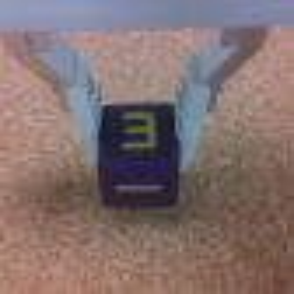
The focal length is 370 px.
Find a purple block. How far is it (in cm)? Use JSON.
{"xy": [138, 166], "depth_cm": 16.0}
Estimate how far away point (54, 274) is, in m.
0.17
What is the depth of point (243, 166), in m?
0.21
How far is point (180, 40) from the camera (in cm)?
29.4
